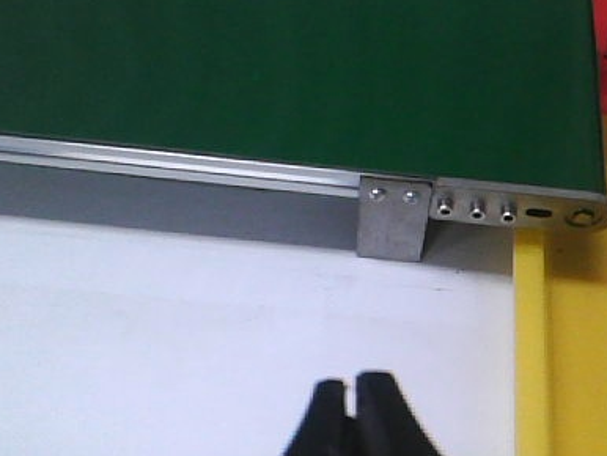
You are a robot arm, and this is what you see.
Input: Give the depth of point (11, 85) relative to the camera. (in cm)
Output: Depth: 37.8 cm.
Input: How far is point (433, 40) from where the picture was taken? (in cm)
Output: Roughly 38.7 cm from the viewpoint.
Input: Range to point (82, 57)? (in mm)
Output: Estimated at 387 mm.
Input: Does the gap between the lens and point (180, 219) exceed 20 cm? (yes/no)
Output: yes
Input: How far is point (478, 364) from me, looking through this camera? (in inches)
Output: Close to 14.5 in.
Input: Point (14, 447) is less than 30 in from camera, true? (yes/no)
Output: yes
